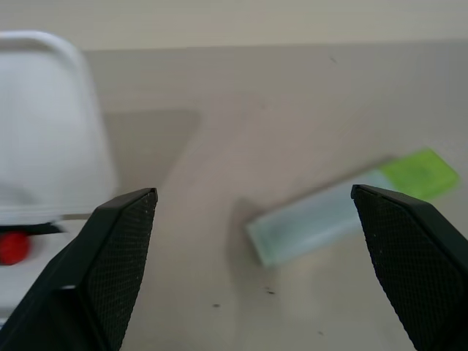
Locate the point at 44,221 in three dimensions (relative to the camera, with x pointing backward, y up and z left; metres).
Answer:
(-0.157, -0.025, 0.102)

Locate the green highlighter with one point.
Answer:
(343, 208)

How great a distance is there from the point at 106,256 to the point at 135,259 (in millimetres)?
18

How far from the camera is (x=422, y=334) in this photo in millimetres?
66

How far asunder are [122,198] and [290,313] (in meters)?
0.09

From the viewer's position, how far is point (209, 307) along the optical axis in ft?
0.42

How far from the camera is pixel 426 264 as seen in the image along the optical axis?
0.07 m

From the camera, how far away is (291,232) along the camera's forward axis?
0.15 m

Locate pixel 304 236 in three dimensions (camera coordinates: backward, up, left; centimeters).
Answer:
(-14.9, -3.2, -3.8)

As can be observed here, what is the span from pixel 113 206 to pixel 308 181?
0.392 ft

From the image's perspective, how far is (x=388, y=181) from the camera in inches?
6.39

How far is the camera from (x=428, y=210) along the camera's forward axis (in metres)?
0.07

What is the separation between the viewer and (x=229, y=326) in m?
0.12

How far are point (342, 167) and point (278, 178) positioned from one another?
3.9 cm

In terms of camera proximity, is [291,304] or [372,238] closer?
[372,238]

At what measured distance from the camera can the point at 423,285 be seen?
6.6 centimetres

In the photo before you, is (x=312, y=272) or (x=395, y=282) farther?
(x=312, y=272)
